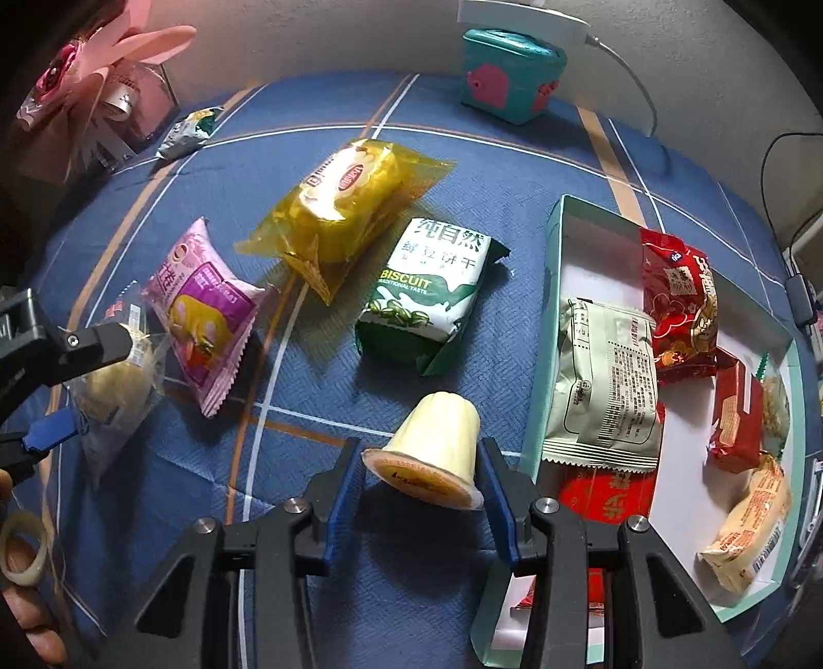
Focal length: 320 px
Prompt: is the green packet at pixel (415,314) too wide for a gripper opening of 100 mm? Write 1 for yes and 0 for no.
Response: 0

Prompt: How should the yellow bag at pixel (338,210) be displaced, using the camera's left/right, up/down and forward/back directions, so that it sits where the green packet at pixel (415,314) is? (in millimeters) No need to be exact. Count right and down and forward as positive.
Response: +35, +50, -4

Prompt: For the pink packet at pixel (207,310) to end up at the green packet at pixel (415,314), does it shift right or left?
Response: right

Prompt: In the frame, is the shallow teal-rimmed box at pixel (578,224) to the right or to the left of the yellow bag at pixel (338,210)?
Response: right

